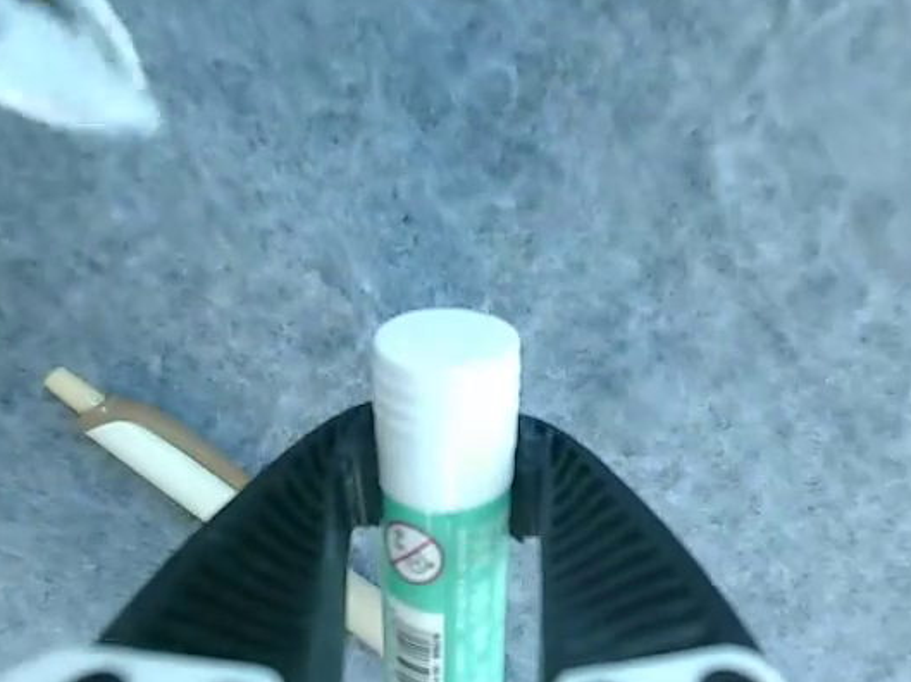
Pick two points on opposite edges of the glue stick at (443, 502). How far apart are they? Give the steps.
Physical size ≈ 1.9 cm
Opposite edges: (384, 502), (508, 502)
Size in pixels = 508 − 384 = 124 px
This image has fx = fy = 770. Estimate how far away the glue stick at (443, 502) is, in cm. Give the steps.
Depth = focal length × physical size ÷ size in pixels = 770 × 1.9 ÷ 124 = 11.8 cm
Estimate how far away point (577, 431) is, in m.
0.180
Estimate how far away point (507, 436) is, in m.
0.115
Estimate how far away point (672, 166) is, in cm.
16.4
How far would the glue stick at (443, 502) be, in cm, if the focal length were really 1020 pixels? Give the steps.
Depth = focal length × physical size ÷ size in pixels = 1020 × 1.9 ÷ 124 = 15.6 cm
